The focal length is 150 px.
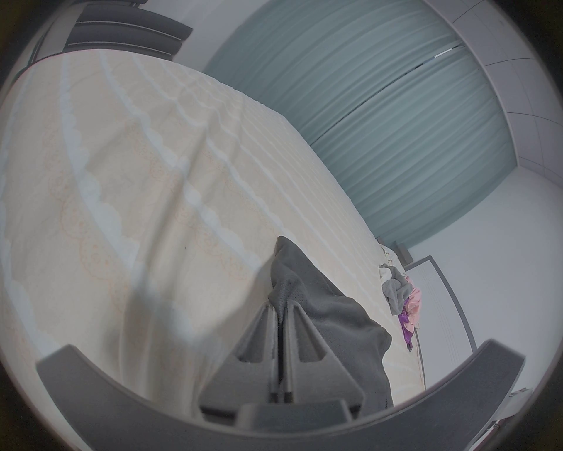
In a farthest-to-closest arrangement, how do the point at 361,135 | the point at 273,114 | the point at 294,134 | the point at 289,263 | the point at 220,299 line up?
1. the point at 361,135
2. the point at 294,134
3. the point at 273,114
4. the point at 289,263
5. the point at 220,299

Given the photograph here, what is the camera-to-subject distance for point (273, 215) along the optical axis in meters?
0.201

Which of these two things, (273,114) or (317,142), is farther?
(317,142)

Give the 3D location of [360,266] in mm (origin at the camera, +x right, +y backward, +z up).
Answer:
(230, -403, -117)

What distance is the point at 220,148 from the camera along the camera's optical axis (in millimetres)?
181

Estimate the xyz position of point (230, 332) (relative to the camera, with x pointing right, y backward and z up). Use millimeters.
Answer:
(-34, -87, -72)

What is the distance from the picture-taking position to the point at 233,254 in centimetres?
12.3

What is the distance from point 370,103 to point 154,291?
1738 mm

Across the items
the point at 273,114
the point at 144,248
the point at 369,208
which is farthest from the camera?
the point at 369,208

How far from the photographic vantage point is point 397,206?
54.62 inches

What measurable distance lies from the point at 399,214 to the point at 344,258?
160.9 cm

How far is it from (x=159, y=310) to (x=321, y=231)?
28.2 cm

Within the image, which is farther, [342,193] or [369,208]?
[369,208]

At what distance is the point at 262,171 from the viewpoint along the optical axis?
241 mm

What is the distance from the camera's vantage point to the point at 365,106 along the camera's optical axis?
3.443 feet

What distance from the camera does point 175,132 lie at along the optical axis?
0.426 ft

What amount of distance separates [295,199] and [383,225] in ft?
5.567

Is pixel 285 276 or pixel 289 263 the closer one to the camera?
pixel 285 276

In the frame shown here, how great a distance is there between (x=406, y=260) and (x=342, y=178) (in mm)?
1168

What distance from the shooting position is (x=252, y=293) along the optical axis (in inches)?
4.63

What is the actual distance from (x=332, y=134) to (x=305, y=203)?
4.391 feet

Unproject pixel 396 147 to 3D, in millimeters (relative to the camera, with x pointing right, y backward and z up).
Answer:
(1098, -1132, 749)

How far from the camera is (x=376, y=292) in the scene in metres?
0.412
